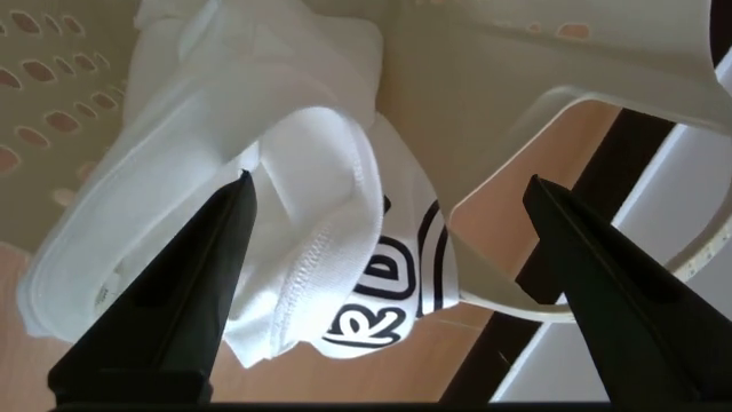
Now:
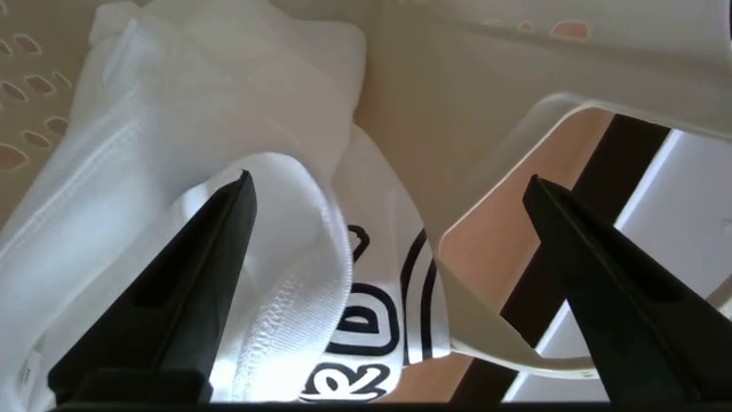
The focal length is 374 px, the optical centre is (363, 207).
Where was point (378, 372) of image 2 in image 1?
[395, 316]
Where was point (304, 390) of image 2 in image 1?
[330, 330]
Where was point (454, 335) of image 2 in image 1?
[463, 288]
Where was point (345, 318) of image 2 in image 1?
[371, 264]
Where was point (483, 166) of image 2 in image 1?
[490, 151]
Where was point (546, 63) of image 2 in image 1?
[551, 60]
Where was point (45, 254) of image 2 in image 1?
[125, 192]
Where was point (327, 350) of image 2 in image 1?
[355, 290]
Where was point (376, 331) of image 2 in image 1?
[396, 278]
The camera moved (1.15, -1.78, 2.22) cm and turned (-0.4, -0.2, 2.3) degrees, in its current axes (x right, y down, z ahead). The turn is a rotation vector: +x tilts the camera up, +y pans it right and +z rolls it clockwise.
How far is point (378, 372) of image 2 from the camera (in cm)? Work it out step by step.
Match in image 1: (395, 316)
Lens distortion: small
Corrected for the turn = (395, 316) rotated by (0.4, 0.2, -2.3) degrees = (401, 312)
Parallax in y = 312 - 372 = -60 px
Pixels from centre = 312 - 207 = 105 px
Depth = (focal length · move down - pixels from centre · move ahead) / parallax = (374 · (-1.78) - 105 · 2.22) / (-60) = (-665.72 - 233.1) / (-60) = -898.82 / (-60) = 15.0 cm
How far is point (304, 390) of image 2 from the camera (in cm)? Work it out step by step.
Match in image 1: (330, 330)
Lens distortion: small
Corrected for the turn = (330, 330) rotated by (0.4, 0.2, -2.3) degrees = (336, 328)
Parallax in y = 328 - 390 = -62 px
Pixels from centre = 328 - 207 = 121 px
Depth = (focal length · move down - pixels from centre · move ahead) / parallax = (374 · (-1.78) - 121 · 2.22) / (-62) = (-665.72 - 268.62) / (-62) = -934.34 / (-62) = 15.1 cm
